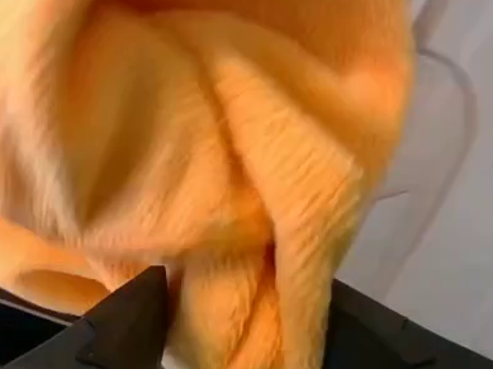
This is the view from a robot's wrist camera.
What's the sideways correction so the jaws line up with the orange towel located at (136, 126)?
Roughly 2.5cm to the left.
